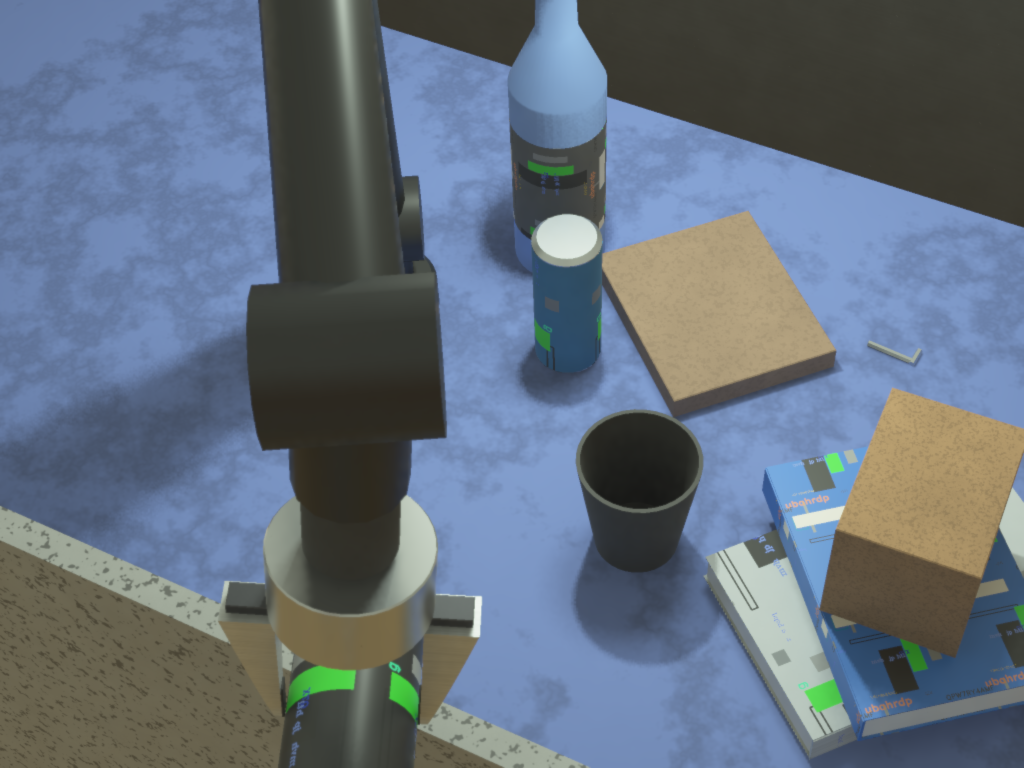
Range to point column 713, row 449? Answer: Looks like 4.4 feet.
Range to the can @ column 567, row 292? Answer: Looks like 4.3 feet.
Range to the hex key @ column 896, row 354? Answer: Looks like 4.5 feet.
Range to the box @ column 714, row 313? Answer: Looks like 4.6 feet.
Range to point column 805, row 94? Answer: Looks like 6.2 feet.
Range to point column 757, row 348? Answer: Looks like 4.5 feet.
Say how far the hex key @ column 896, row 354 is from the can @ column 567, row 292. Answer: Approximately 0.9 feet.
